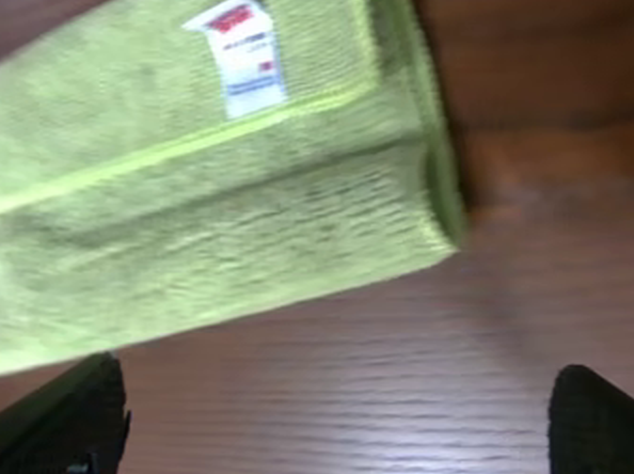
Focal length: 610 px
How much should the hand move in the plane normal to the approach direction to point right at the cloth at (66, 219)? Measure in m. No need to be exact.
left: 0.10 m, down: 0.03 m
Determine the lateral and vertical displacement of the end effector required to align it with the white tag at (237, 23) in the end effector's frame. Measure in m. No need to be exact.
left: 0.03 m, up: 0.04 m
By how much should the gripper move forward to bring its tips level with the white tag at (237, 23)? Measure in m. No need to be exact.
roughly 0.11 m
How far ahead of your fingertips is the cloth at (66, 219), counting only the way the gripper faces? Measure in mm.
roughly 123 mm
